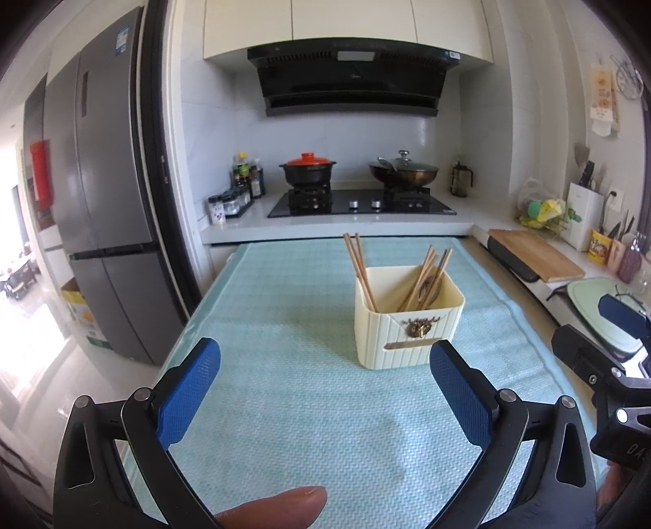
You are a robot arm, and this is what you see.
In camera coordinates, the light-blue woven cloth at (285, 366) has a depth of 16.1 in.
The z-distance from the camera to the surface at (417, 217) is 34.2 in.
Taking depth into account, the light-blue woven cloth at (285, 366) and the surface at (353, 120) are 48.6 in apart.
